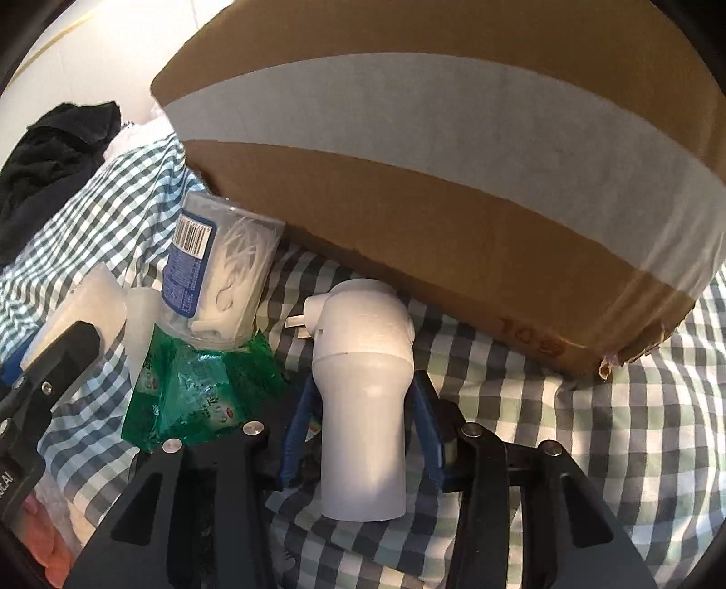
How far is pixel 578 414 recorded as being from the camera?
0.279 ft

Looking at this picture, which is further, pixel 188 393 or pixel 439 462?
pixel 188 393

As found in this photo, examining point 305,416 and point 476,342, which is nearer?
point 305,416

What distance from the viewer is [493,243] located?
68 mm

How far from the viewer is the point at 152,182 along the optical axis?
208 mm

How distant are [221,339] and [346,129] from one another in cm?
11.4

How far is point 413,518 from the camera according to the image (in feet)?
0.287

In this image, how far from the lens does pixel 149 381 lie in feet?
0.295

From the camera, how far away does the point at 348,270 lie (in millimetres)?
156

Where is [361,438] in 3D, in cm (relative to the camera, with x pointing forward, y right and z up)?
(8.8, 0.0, -4.6)

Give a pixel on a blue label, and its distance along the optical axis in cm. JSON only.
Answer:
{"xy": [183, 275], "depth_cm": 11.2}

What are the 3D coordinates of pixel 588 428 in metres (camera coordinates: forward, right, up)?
(0.079, 0.093, -0.051)

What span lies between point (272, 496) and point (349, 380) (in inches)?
2.91

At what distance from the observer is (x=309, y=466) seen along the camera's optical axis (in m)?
0.106

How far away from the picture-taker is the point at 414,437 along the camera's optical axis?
110 millimetres

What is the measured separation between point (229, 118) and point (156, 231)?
16.5cm

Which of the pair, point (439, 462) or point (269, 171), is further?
point (269, 171)

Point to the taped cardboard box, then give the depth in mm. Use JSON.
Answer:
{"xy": [408, 158], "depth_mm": 62}

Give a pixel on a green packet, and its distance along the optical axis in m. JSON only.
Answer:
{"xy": [195, 389], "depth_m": 0.097}

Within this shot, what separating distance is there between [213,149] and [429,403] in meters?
0.157
